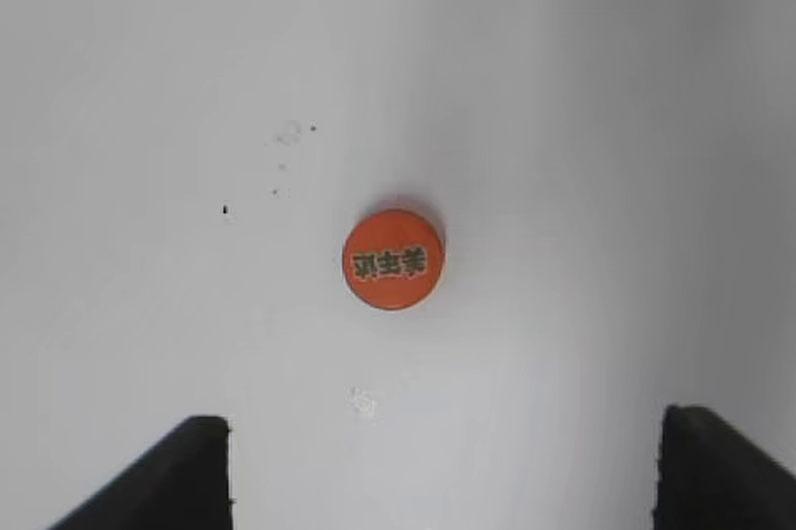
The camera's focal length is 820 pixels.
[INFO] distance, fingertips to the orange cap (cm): 12.1
